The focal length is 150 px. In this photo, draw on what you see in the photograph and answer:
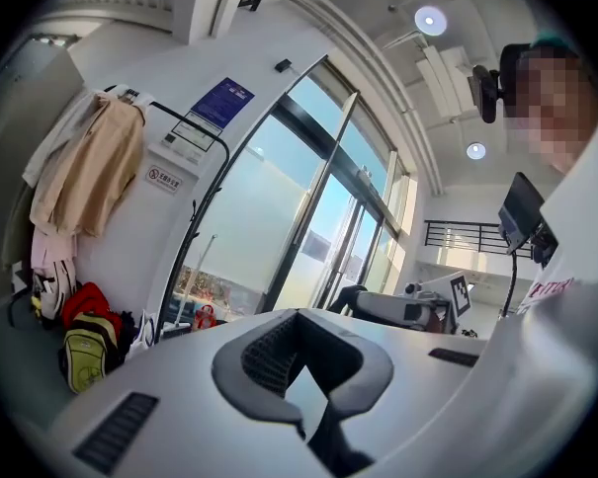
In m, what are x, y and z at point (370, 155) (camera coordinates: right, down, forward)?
(1.453, -1.697, 2.636)

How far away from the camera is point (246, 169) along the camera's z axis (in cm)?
138.1

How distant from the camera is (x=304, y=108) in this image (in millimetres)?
1656

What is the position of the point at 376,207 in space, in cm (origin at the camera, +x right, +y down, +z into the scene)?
(145.3, -58.5, 260.2)

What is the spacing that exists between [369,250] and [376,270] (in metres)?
0.544

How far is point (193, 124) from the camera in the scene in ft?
2.077

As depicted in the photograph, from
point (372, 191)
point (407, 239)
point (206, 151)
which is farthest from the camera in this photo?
point (407, 239)

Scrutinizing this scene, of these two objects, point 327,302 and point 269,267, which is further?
point 327,302

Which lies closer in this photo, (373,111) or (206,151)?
(206,151)

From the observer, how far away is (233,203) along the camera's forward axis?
53.06 inches

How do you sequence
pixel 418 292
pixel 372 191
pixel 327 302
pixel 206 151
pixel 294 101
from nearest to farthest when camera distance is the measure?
pixel 418 292
pixel 206 151
pixel 294 101
pixel 327 302
pixel 372 191

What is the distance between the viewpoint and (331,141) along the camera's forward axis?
1812 mm

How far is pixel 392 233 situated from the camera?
10.641 feet

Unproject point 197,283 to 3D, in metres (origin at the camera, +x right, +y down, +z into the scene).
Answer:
(-0.998, 0.446, 1.264)

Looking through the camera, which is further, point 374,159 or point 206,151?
point 374,159

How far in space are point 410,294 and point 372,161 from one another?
10.751 ft

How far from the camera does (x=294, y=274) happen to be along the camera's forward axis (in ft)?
5.918

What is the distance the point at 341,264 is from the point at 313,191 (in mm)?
1135

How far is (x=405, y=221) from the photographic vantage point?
10.965ft

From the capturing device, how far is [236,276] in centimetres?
143.2

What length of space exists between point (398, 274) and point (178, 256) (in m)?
3.830

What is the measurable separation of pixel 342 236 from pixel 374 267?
123.4cm

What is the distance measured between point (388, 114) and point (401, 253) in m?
3.246
